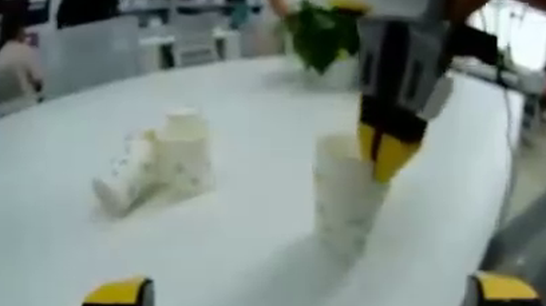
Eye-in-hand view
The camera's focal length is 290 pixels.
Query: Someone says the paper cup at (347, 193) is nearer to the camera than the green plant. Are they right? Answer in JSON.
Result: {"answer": "yes"}
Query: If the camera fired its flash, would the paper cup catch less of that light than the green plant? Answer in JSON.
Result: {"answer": "no"}
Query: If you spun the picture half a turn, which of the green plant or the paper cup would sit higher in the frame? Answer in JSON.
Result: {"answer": "the paper cup"}
